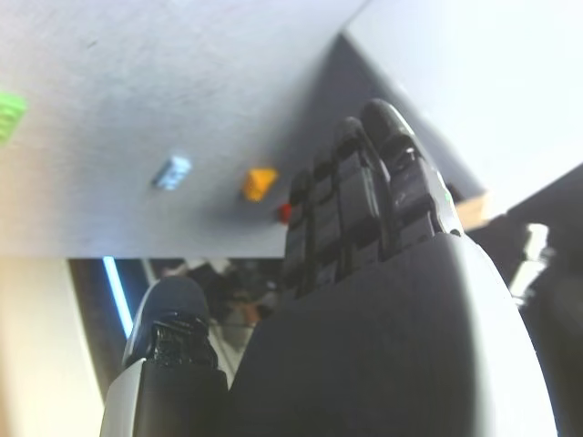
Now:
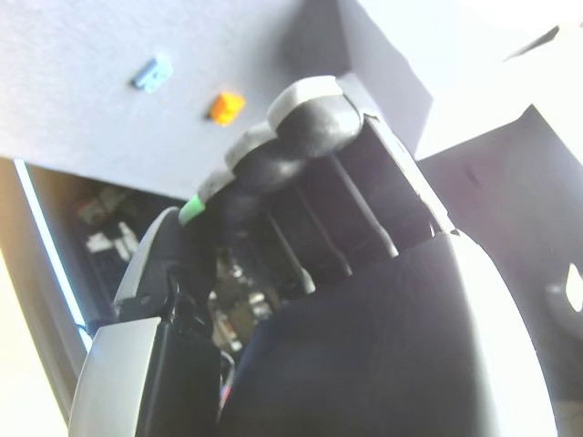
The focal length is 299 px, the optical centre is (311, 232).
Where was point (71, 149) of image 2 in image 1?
[112, 244]
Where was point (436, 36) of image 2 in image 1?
[490, 104]
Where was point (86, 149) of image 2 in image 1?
[127, 241]
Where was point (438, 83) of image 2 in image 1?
[496, 170]
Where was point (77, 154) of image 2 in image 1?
[119, 246]
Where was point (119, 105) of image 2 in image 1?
[147, 203]
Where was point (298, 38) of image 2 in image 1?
[325, 104]
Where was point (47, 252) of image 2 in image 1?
[118, 312]
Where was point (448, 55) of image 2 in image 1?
[509, 129]
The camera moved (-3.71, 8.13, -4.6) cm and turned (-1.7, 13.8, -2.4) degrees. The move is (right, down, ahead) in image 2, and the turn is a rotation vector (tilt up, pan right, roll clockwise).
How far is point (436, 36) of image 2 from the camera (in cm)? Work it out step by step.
Same point in image 1: (490, 104)
Lens distortion: small
Without the rotation = (490, 104) rotated by (1.7, -13.8, 2.4) degrees = (409, 113)
Shift in y = 113 - 36 = 77 px
Pixels from centre = 113 - 232 = -119 px
Depth = (focal length × move down - pixels from centre × move ahead) / shift = (299 × 8.13 - (-119) × (-4.6)) / 77 = (2430.87 - 547.4) / 77 = 1883.47 / 77 = 24.5 cm
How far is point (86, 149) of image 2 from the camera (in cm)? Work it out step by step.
Same point in image 1: (127, 241)
Lens distortion: small
Without the rotation = (127, 241) rotated by (1.7, -13.8, 2.4) degrees = (8, 222)
Shift in x = 8 - 86 = -78 px
Pixels from centre = 8 - 311 = -303 px
Depth = (focal length × move right - pixels from centre × move ahead) / shift = (299 × (-3.71) - (-303) × (-4.6)) / (-78) = (-1109.29 - 1393.8) / (-78) = -2503.09 / (-78) = 32.1 cm
